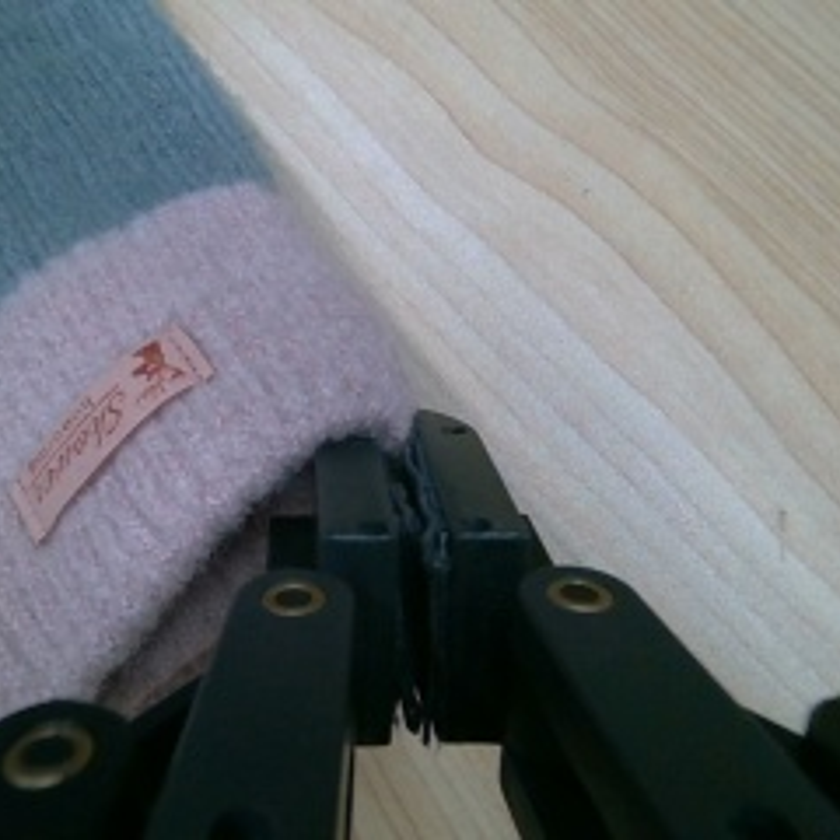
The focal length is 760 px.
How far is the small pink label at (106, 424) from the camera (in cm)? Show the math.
Real size ~ 3.7 cm
Edge pixels: (19, 512), (190, 341)
Size in pixels = sqrt((190 - 19)**2 + (512 - 341)**2) = 242 px
Depth = focal length * real size / size in pixels = 760 * 3.7 / 242 = 11.6 cm
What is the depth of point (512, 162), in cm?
16.3
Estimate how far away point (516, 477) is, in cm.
14.6
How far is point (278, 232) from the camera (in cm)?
14.1
